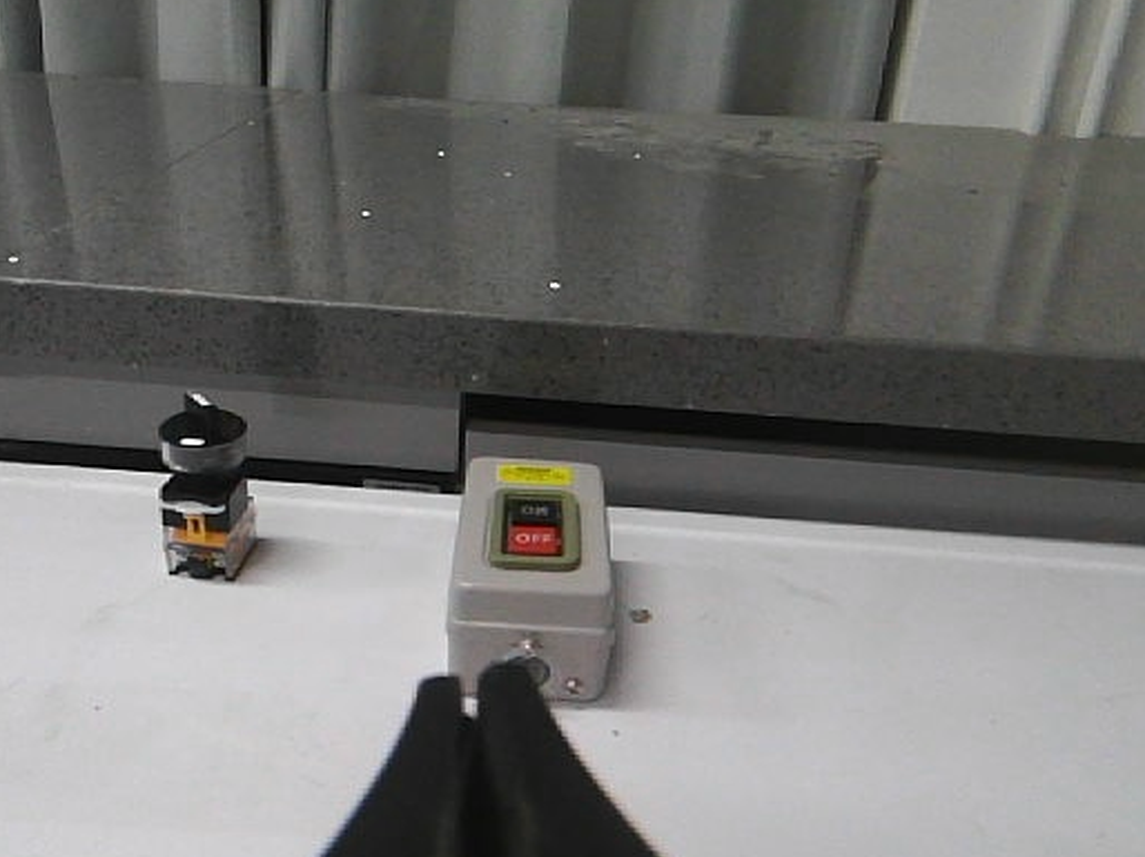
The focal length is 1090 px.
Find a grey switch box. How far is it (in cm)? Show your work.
Pixel: (533, 590)
Edge pixels: (451, 579), (611, 579)
Size in the image = 611 − 451 = 160 px
Physical size ≈ 5.6 cm
Depth = focal length × physical size ÷ size in the image = 1090 × 5.6 ÷ 160 = 38.1 cm
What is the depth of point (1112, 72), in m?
0.988
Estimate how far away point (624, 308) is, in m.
0.508
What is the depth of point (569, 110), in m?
1.024
